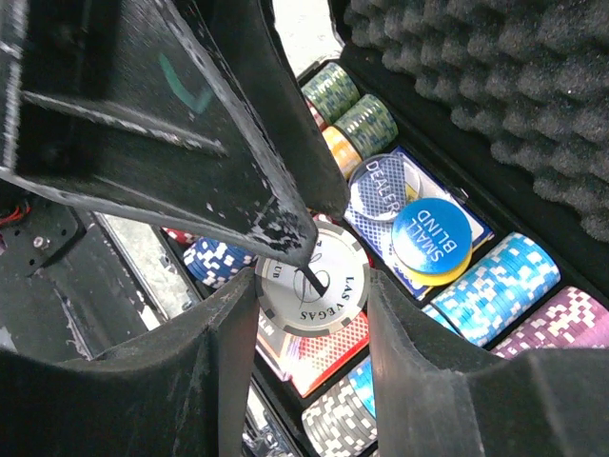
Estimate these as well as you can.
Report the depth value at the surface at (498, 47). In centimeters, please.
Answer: 20 cm
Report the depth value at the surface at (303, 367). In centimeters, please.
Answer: 27 cm
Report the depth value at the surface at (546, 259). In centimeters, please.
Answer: 23 cm
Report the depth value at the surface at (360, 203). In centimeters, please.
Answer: 29 cm
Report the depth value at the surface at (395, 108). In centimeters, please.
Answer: 30 cm
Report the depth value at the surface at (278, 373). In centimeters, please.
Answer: 27 cm
